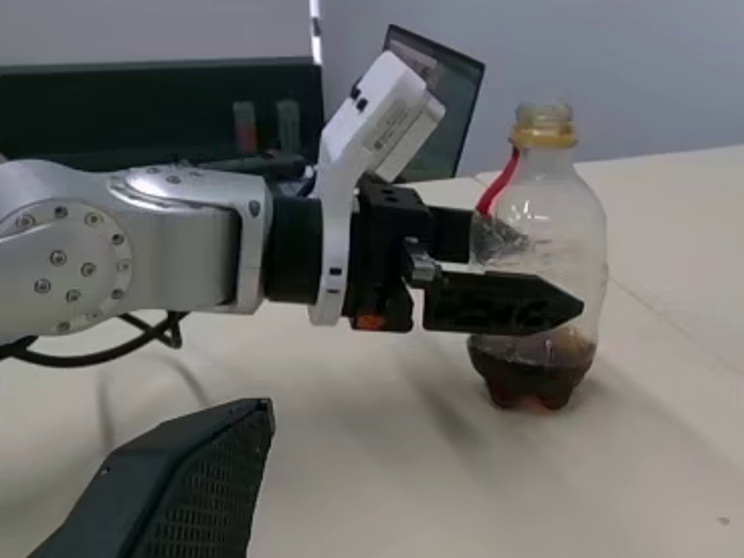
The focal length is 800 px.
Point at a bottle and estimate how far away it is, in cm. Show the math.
Location: (540, 217)
Edge pixels: (471, 253), (604, 258)
Size in pixels = √((604 − 471)² + (258 − 253)²) = 133 px
True size ≈ 6.4 cm
Distance = focal length × true size ÷ size in pixels = 800 × 6.4 ÷ 133 = 38.5 cm
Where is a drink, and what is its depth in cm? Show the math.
Location: (540, 368)
Edge pixels: (482, 375), (591, 367)
Size in pixels = √((591 − 482)² + (375 − 367)²) = 109 px
True size ≈ 5.3 cm
Distance = focal length × true size ÷ size in pixels = 800 × 5.3 ÷ 109 = 38.9 cm
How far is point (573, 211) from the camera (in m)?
0.365
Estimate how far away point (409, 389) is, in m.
0.398
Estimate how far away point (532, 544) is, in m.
0.307
